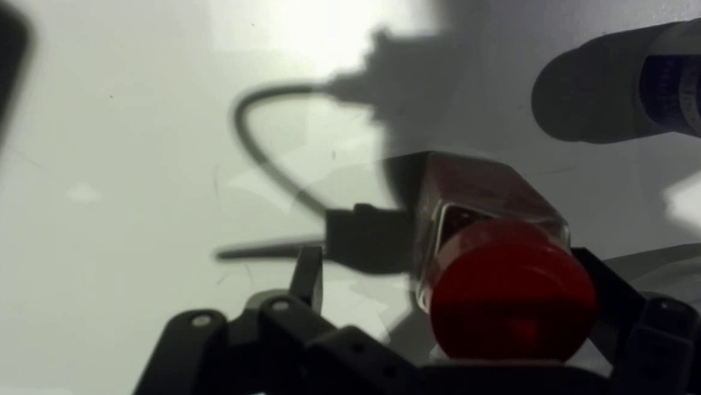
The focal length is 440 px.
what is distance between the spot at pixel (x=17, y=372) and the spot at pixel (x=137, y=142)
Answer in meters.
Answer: 0.182 meters
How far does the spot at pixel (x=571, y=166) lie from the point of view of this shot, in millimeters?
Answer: 211 millimeters
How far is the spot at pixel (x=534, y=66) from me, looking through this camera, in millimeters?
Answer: 199 millimeters
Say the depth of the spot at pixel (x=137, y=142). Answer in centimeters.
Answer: 23.1 centimeters
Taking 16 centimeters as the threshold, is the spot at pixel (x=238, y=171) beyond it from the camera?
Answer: Yes
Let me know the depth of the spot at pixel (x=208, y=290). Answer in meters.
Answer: 0.254 meters
